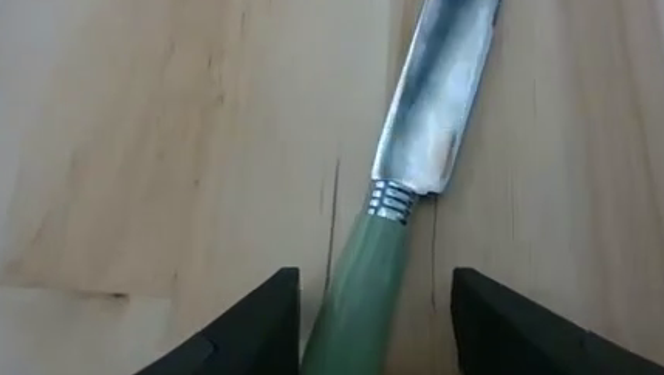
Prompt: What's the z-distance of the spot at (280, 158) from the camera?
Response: I'd say 11.9 centimetres.

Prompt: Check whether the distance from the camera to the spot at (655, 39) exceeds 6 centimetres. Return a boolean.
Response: true

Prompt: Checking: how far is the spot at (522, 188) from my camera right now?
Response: It's 11.5 centimetres away.

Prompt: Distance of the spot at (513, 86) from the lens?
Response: It's 12.3 centimetres away.

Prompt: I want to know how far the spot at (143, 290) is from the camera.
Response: The depth is 10.9 centimetres.

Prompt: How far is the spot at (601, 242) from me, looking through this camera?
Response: Approximately 11.0 centimetres.

